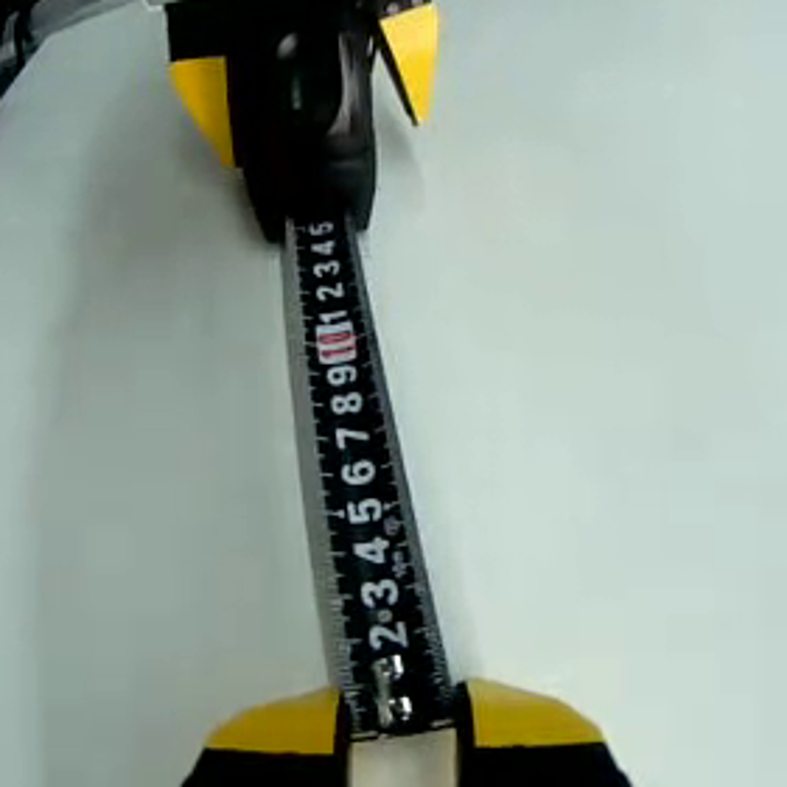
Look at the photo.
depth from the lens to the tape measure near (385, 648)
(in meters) roughly 0.114 m
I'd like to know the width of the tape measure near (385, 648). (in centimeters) roughly 2.4 cm
